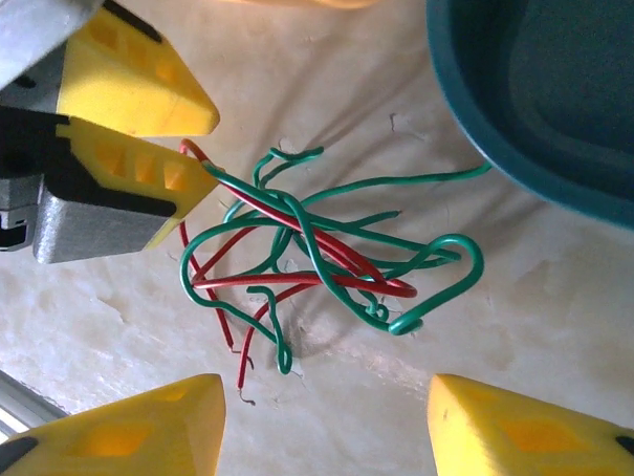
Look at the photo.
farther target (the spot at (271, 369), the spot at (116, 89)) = spot at (271, 369)
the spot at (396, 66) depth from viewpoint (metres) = 0.161
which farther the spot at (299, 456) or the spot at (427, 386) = spot at (299, 456)
